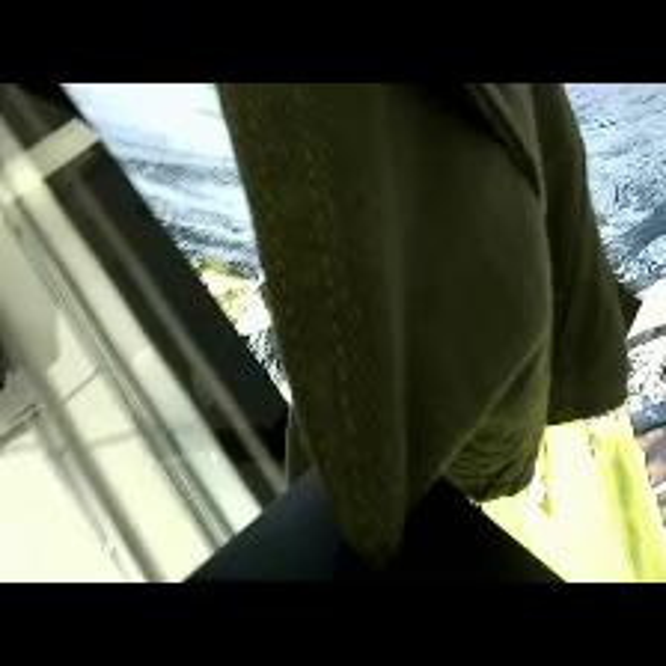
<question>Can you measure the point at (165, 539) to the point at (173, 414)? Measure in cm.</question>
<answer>9.5</answer>
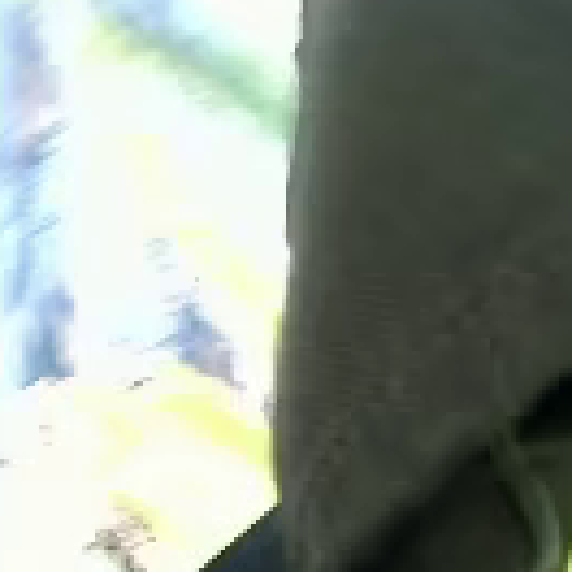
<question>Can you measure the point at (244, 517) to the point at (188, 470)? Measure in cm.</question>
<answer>3.7</answer>
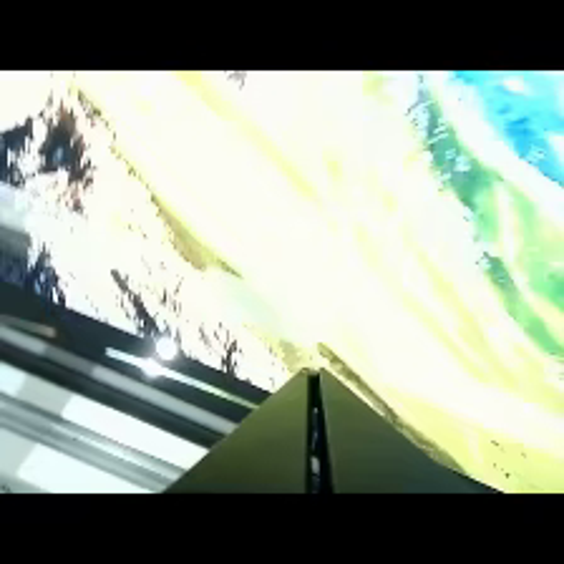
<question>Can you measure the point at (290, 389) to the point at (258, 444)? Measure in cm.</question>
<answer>3.3</answer>
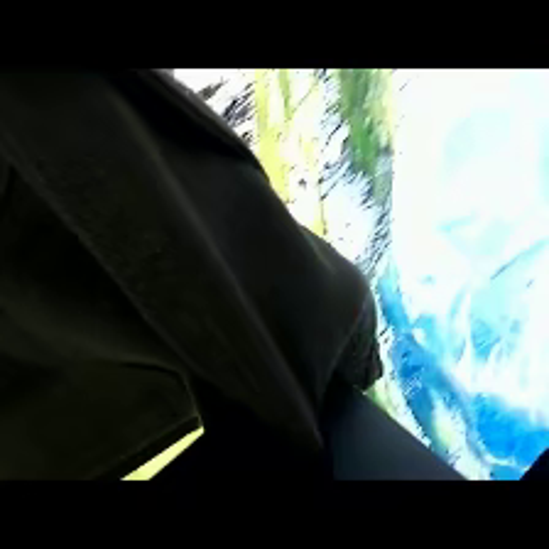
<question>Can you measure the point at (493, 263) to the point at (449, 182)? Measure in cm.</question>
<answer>8.2</answer>
